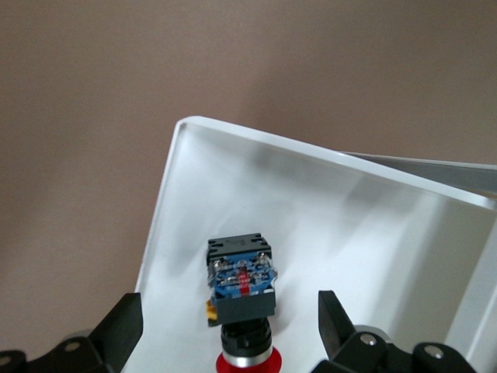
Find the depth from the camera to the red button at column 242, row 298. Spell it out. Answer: Fifteen centimetres
